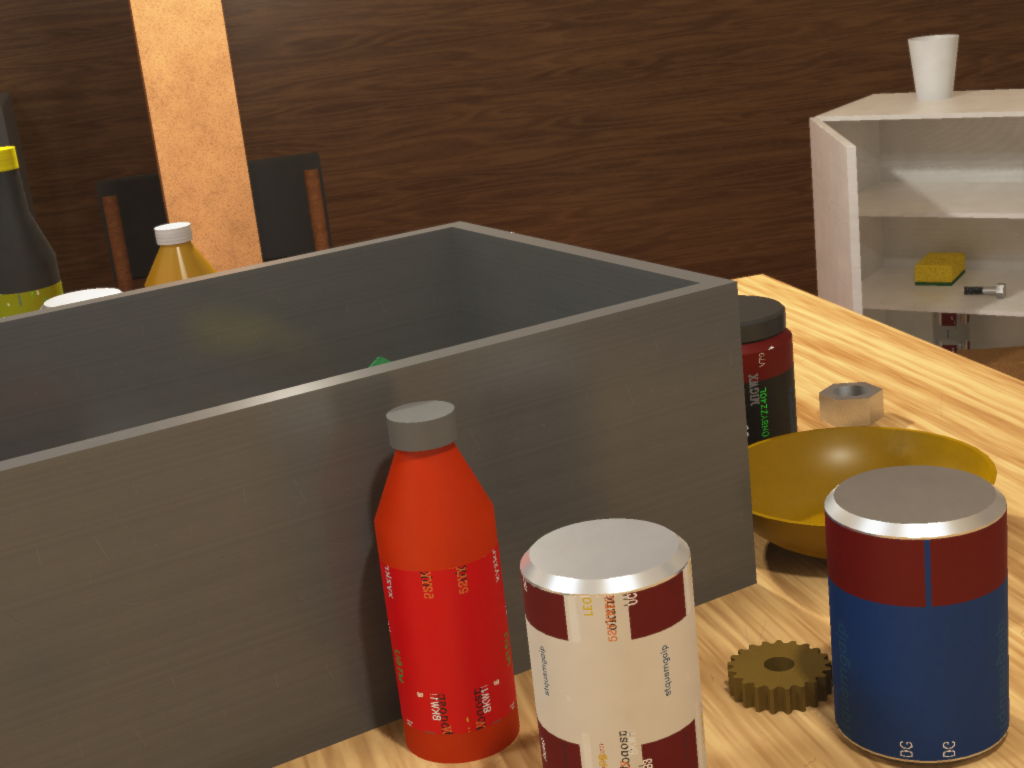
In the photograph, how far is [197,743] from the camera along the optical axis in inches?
25.64

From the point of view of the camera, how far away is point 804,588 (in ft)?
2.595

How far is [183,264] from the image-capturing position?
1.225 meters

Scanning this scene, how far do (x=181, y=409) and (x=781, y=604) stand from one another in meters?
0.390

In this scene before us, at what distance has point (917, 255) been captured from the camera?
2.827 m

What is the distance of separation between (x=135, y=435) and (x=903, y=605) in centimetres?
32.3

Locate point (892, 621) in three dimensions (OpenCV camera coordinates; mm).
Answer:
(155, 97, 598)

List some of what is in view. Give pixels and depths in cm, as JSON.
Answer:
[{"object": "nut", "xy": [851, 404], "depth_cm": 102.2}, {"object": "can", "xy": [919, 613], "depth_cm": 59.3}]

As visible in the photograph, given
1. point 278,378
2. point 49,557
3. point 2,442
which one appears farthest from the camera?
point 278,378

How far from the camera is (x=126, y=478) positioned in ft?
2.004

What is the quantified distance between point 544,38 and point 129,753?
3.459 meters

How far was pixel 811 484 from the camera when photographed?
900 mm

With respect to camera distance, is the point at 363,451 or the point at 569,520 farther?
the point at 569,520

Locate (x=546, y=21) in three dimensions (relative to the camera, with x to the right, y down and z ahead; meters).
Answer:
(0.092, -0.963, 3.901)

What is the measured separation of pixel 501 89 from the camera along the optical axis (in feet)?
12.884

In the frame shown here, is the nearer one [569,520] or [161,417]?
[569,520]

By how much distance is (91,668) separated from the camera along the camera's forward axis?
2.032 feet

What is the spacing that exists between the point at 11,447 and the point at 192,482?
292mm
